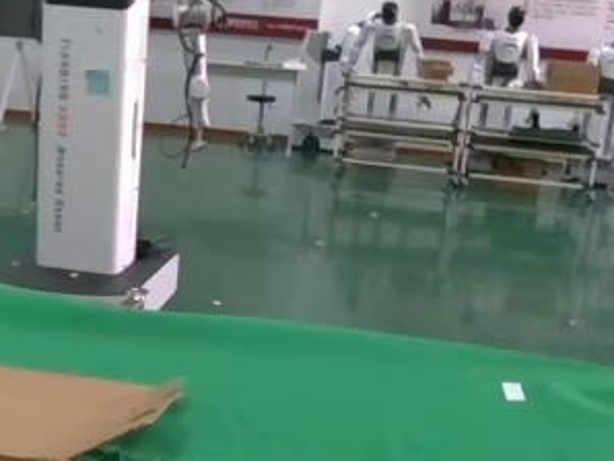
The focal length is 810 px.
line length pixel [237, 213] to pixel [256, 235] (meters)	0.44
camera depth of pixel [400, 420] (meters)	0.63
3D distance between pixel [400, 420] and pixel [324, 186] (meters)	5.00
